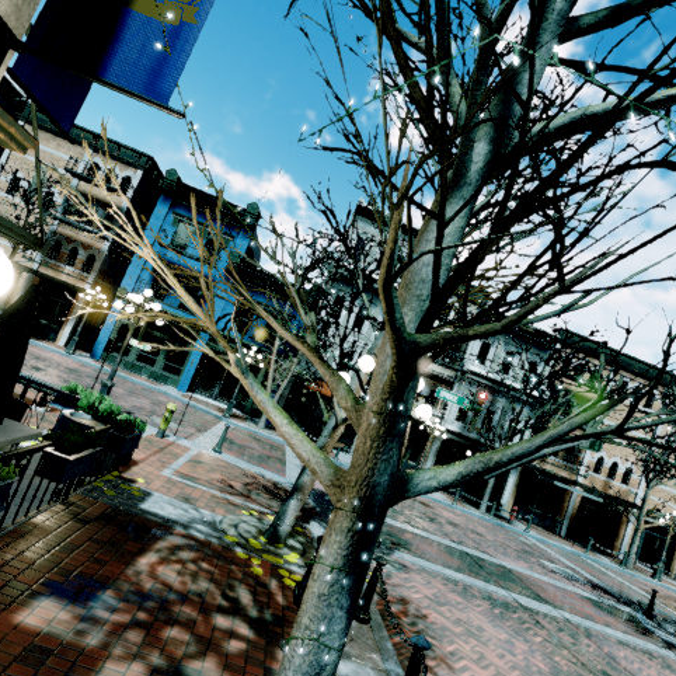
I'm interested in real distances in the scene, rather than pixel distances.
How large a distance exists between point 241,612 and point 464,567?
822 cm

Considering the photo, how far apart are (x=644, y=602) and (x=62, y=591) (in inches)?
784

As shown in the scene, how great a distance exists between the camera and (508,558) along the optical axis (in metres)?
14.8

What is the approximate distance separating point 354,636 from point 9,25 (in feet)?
21.7

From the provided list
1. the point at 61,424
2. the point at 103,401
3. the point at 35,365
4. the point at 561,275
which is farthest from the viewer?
the point at 35,365

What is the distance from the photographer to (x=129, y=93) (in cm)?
254

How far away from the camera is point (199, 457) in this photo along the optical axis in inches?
459

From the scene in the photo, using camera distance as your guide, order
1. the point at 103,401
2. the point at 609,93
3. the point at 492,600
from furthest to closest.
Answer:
the point at 492,600 → the point at 103,401 → the point at 609,93

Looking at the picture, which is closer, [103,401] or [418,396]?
[418,396]

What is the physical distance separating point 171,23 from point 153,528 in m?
6.23

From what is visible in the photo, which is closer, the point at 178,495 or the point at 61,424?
the point at 61,424

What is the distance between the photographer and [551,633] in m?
9.08

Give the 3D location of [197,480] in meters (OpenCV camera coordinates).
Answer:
(-3.06, 3.09, 9.59)

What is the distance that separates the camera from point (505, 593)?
10.6m

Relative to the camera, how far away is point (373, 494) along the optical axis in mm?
2531

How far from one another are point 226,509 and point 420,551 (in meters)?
5.53

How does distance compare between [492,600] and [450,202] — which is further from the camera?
[492,600]

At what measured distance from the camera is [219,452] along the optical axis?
1293cm

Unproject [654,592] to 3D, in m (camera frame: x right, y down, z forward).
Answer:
(9.87, 7.97, 14.01)

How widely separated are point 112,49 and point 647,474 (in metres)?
28.5

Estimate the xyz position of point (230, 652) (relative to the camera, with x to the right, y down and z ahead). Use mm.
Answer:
(-1067, 3122, 4358)

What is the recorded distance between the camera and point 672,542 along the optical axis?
92.2ft

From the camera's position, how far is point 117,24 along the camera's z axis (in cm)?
258
